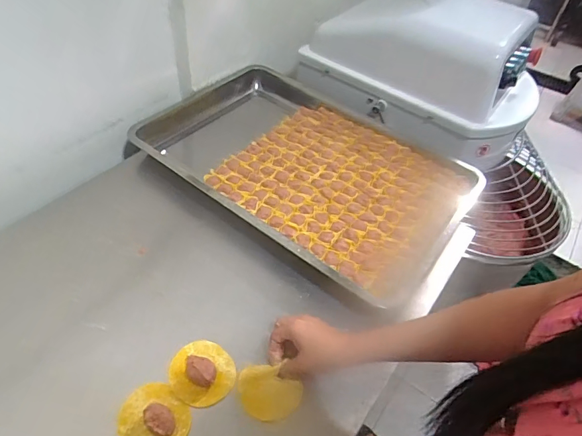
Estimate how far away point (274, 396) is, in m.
0.514
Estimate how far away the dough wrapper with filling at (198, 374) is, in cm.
52.4
